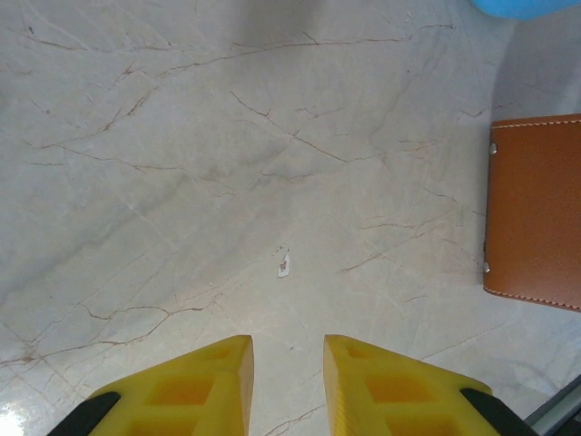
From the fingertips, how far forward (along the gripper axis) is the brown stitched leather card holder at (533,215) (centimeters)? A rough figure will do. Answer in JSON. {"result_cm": 11}
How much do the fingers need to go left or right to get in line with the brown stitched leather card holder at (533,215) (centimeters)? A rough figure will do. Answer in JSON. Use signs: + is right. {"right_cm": 14}
